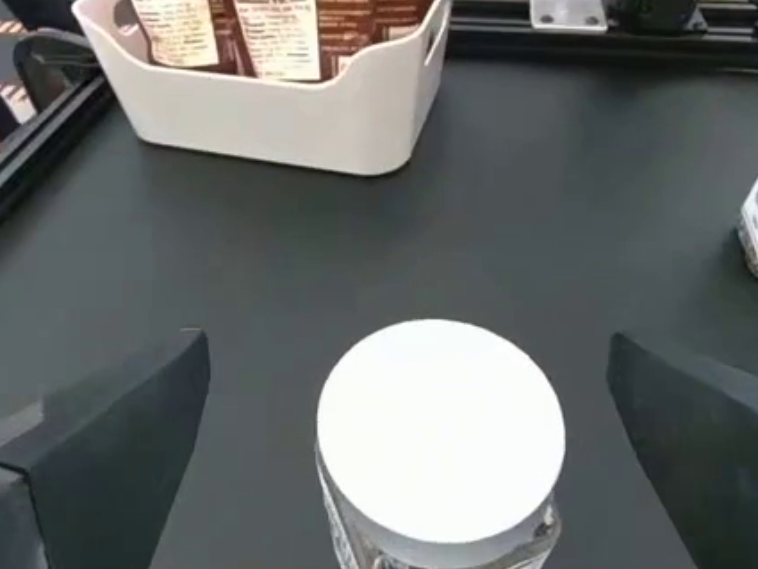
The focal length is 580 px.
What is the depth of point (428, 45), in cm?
31.0
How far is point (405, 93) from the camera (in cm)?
29.5
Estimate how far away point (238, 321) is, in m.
0.258
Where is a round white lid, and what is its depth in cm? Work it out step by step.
Position in the image: (441, 428)
Edges: (318, 431), (564, 431)
Apparent size = 564 - 318 = 246 px
True size ~ 4.3 cm
Distance = focal length * true size / apparent size = 580 * 4.3 / 246 = 10.1 cm
